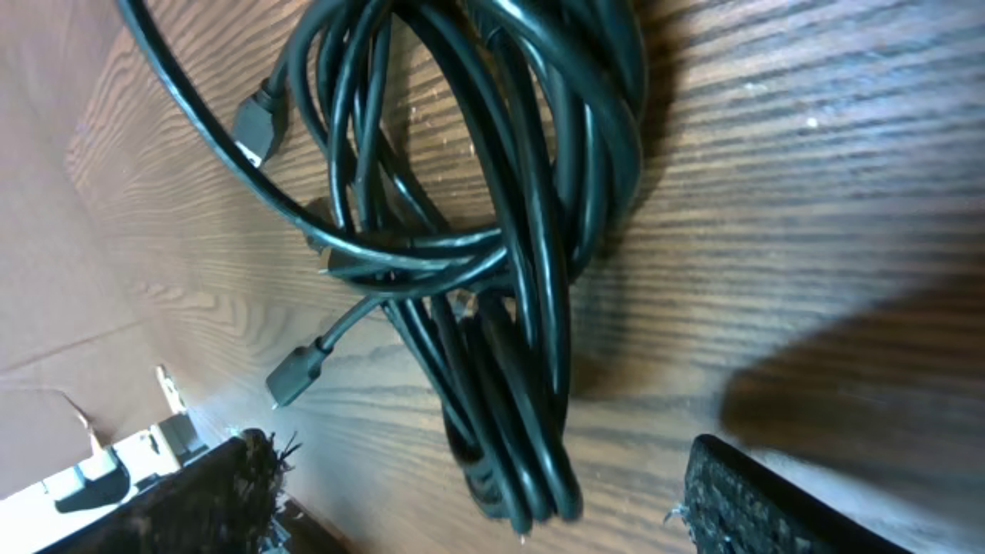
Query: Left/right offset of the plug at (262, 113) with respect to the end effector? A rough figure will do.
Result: 8 centimeters left
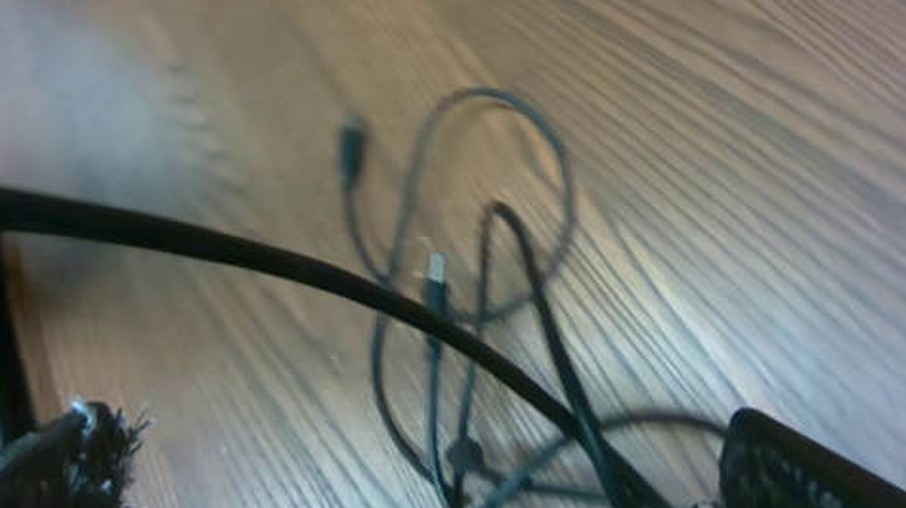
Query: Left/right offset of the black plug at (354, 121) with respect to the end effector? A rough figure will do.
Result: 5 centimeters left
